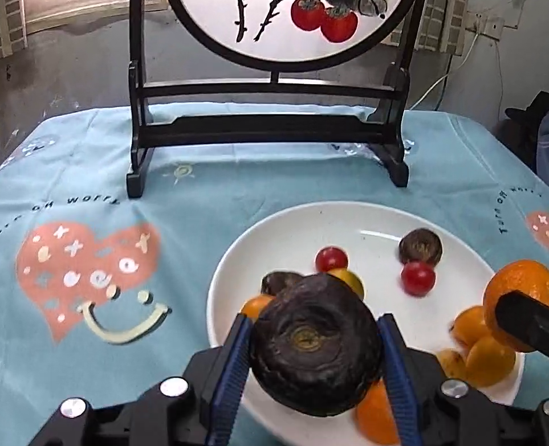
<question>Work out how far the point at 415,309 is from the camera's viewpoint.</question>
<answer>About 282 millimetres.</answer>
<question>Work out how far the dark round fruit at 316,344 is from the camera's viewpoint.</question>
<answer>About 103 millimetres.</answer>
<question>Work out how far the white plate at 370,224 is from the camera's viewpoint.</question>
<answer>About 346 millimetres.</answer>
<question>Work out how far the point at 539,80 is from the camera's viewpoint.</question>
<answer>About 1035 millimetres.</answer>
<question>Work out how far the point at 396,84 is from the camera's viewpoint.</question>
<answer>About 430 millimetres.</answer>
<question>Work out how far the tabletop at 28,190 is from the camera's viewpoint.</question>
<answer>About 371 millimetres.</answer>
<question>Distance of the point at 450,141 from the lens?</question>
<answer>About 558 millimetres.</answer>
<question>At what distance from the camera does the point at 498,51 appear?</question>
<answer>About 988 millimetres.</answer>
